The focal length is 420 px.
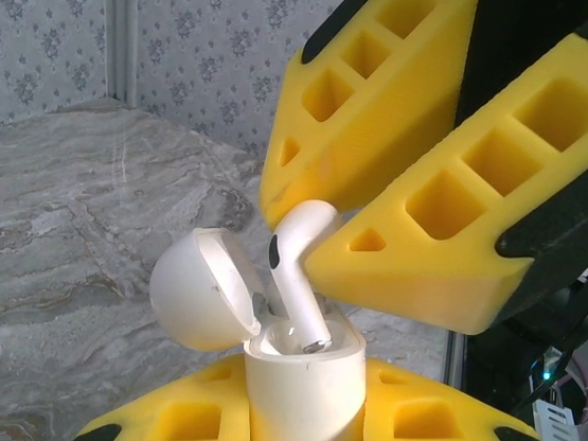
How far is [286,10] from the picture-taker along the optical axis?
690mm

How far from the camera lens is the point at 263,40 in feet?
2.385

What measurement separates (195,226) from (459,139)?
0.496m

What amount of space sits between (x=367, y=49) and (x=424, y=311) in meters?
0.057

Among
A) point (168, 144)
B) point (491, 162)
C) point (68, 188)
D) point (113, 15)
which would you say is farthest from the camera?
point (113, 15)

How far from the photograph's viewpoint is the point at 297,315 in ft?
0.241

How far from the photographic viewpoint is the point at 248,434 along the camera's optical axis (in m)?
0.061

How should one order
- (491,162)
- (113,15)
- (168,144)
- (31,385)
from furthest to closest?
1. (113,15)
2. (168,144)
3. (31,385)
4. (491,162)

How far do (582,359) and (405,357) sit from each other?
24.4cm

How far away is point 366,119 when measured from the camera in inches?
3.42

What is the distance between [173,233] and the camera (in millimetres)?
518

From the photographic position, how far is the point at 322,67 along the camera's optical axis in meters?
0.092

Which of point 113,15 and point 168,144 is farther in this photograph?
point 113,15

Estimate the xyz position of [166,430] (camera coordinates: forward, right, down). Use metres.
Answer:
(0.066, -0.021, 0.034)

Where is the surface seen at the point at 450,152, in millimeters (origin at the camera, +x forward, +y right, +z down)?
(71, 27, -12)

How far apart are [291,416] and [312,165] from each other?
4.8 cm

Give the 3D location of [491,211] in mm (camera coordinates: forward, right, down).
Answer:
(65, 31, -1)

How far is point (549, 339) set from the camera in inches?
15.07

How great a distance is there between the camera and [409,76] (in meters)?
0.086

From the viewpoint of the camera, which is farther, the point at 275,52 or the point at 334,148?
the point at 275,52

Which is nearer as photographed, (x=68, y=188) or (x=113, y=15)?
(x=68, y=188)

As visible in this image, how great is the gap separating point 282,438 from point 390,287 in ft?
0.101

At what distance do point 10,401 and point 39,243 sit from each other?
19.1cm
